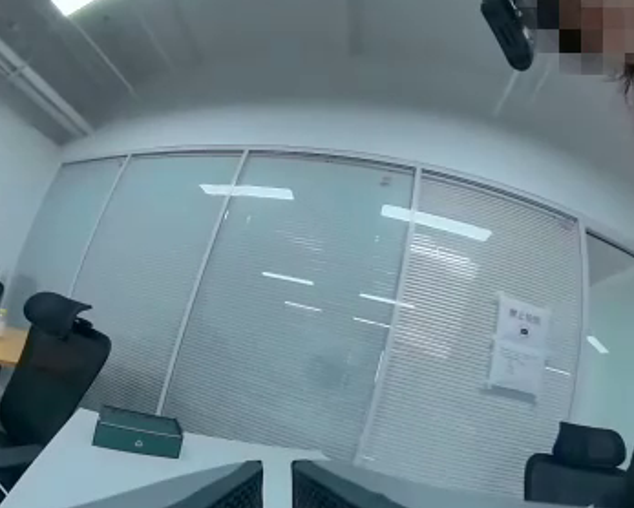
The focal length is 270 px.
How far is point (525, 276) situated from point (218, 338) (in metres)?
1.65

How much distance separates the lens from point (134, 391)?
119.1 cm

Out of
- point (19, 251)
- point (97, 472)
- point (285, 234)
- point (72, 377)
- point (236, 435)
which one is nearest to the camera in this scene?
point (97, 472)

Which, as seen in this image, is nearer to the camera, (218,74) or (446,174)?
(446,174)

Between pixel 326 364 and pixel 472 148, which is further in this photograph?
pixel 472 148

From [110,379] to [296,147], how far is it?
1823 millimetres

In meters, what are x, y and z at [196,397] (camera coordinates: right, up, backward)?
(-0.608, -0.713, -1.176)

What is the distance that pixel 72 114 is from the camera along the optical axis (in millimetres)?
1939

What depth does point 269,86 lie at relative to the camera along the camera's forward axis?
2037 millimetres

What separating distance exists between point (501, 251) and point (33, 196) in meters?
3.65

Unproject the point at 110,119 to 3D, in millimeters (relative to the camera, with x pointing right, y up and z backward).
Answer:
(-1861, 1404, -2193)

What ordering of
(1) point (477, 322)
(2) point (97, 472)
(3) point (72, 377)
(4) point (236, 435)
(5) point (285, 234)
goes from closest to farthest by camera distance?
(2) point (97, 472), (3) point (72, 377), (4) point (236, 435), (1) point (477, 322), (5) point (285, 234)

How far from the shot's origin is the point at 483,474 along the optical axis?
953mm

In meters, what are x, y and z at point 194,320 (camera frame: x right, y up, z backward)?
(-0.654, -0.339, -1.351)

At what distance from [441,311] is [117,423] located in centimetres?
137.5

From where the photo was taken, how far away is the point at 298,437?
1081 mm

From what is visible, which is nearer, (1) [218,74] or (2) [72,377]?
(2) [72,377]

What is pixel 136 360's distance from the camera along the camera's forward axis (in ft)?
4.16

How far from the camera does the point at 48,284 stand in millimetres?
1539

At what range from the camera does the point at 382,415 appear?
1106mm

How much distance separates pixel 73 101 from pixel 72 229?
5.009 ft

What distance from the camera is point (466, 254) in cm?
141.0

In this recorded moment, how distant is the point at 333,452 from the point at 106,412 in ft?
3.21
